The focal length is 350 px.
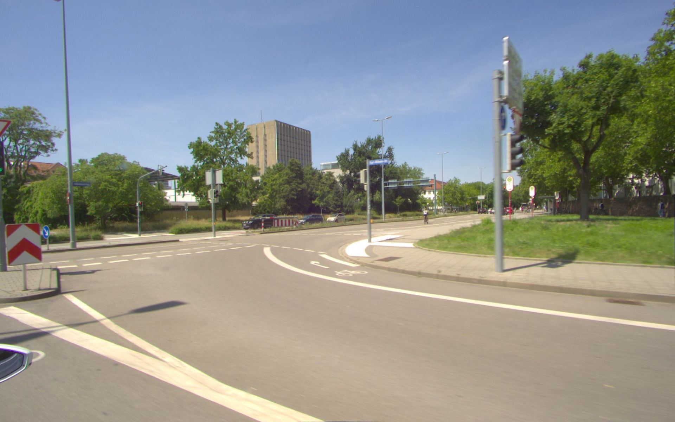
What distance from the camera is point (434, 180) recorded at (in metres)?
65.1

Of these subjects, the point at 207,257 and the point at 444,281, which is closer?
the point at 444,281

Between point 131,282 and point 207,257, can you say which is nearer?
point 131,282

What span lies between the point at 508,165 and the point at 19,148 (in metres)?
65.7

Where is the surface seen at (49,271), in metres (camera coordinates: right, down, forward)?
(-7.15, 1.29, 8.54)

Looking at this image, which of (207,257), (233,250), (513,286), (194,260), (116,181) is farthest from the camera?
(116,181)

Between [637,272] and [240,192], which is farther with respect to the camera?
[240,192]

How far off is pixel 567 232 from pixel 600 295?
9035mm

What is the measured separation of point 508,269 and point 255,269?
21.8ft

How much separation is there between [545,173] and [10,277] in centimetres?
5469

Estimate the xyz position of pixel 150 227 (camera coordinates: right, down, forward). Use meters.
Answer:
(-21.17, 1.11, 39.08)

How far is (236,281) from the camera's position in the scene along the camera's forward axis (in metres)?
8.01

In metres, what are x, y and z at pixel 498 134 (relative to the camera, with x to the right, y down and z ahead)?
(3.77, -1.88, 8.12)

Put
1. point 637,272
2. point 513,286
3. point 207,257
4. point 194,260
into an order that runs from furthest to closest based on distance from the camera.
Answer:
point 207,257 → point 194,260 → point 637,272 → point 513,286

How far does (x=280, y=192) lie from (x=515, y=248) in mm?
58478

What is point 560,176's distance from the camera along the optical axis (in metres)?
47.8

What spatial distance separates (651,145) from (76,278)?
4175 centimetres

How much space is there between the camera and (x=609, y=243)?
11.0 meters

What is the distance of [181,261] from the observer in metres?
11.0

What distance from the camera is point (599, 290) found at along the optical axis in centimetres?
648

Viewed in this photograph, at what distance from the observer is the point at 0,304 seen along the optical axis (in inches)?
250

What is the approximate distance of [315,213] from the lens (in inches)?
3035

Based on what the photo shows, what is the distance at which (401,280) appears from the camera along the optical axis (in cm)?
818
